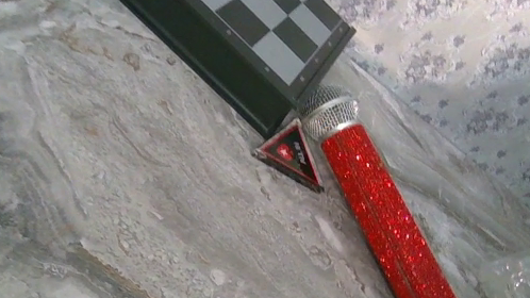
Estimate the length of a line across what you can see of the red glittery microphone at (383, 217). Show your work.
True size ~ 3.8 cm
Edge pixels: (362, 228), (406, 206)
Size in the image = sqrt((406 - 362)**2 + (228 - 206)**2) = 49 px
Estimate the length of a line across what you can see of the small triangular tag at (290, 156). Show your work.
True size ~ 5.8 cm
Edge pixels: (274, 135), (318, 192)
Size in the image = sqrt((318 - 274)**2 + (192 - 135)**2) = 72 px
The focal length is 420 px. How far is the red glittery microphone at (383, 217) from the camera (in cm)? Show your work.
Depth = focal length * true size / size in the image = 420 * 3.8 / 49 = 32.6 cm
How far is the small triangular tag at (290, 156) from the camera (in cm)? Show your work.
Depth = focal length * true size / size in the image = 420 * 5.8 / 72 = 33.8 cm
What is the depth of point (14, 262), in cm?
20.3
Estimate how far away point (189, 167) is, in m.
0.288
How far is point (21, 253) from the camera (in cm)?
20.6
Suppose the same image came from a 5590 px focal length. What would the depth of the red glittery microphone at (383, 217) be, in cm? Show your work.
Depth = focal length * true size / size in the image = 5590 * 3.8 / 49 = 433.5 cm
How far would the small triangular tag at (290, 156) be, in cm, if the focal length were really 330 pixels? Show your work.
Depth = focal length * true size / size in the image = 330 * 5.8 / 72 = 26.6 cm
